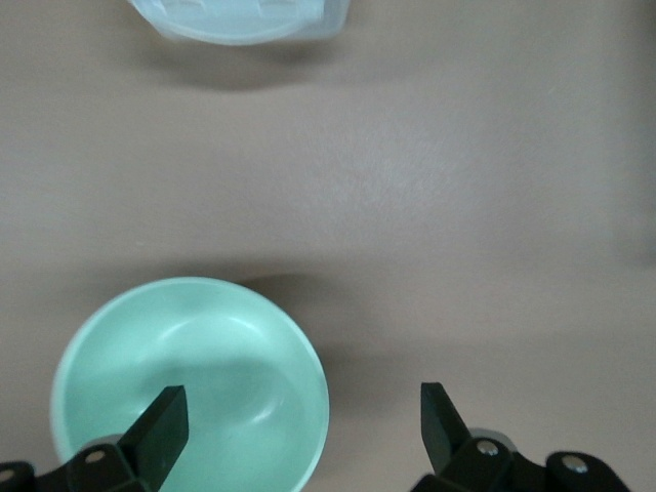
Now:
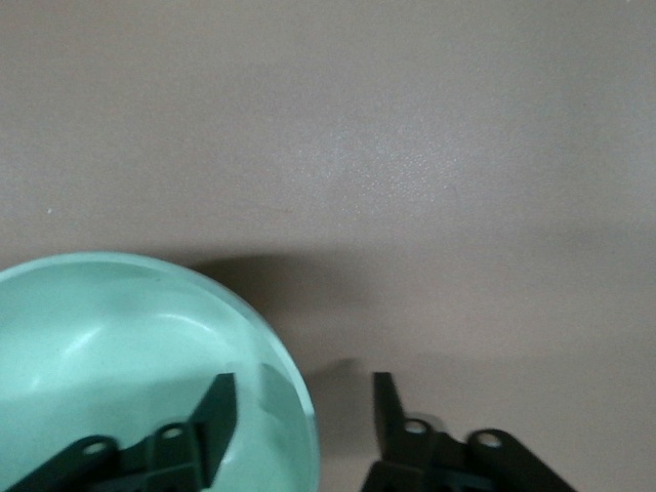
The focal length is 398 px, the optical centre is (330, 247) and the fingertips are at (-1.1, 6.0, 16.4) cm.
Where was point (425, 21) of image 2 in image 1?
[404, 108]
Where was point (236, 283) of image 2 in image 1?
[270, 293]
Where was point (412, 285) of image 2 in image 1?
[396, 295]
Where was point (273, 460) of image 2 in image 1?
[299, 417]
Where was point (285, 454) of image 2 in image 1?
[308, 413]
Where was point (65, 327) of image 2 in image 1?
[155, 321]
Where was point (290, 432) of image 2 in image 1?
[309, 398]
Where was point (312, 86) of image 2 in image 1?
[323, 154]
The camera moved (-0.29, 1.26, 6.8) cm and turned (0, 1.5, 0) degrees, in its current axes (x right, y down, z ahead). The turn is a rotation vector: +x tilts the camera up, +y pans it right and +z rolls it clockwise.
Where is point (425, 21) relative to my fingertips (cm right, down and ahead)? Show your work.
Match in image 1: (404, 108)
Lens distortion: small
Corrected for the turn = (404, 108) rotated by (0, -1.5, 0) degrees = (393, 109)
Parallax in y = 109 - 21 = 88 px
Pixels from centre = 109 - 247 = -138 px
Depth = (focal length * move down - pixels from centre * move ahead) / parallax = (398 * 1.26 - (-138) * 6.8) / 88 = (501.48 - (-938.4)) / 88 = 1439.88 / 88 = 16.4 cm
Right of the camera = (x - centre x) * depth / focal length = (425 - 330) * 16.4 / 398 = 3.9 cm
Down from the camera = (y - centre y) * depth / focal length = (21 - 247) * 16.4 / 398 = -9.3 cm
From the fingertips = (right, down, depth) - fingertips = (3.9, -9.3, 16.4) - (-1.1, 6.0, 16.4) = (5.0, -15.3, 0.0) cm
Would closing now pinch that exact spot? no
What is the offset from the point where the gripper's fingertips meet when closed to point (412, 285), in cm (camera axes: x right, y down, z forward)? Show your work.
Match in image 1: (396, 295)
Lens distortion: small
Corrected for the turn = (396, 295) rotated by (0, -1.5, 0) degrees = (385, 295)
Parallax in x = 385 - 412 = -27 px
Pixels from centre = 385 - 330 = 55 px
Depth = (focal length * move right - pixels from centre * move ahead) / parallax = (398 * (-0.29) - 55 * 6.8) / (-27) = (-115.42 - 374) / (-27) = -489.42 / (-27) = 18.1 cm
Right of the camera = (x - centre x) * depth / focal length = (412 - 330) * 18.1 / 398 = 3.7 cm
Down from the camera = (y - centre y) * depth / focal length = (285 - 247) * 18.1 / 398 = 1.7 cm
From the fingertips = (right, down, depth) - fingertips = (3.7, 1.7, 18.1) - (-1.1, 6.0, 16.4) = (4.8, -4.3, 1.7) cm
Would closing now pinch that exact spot? no
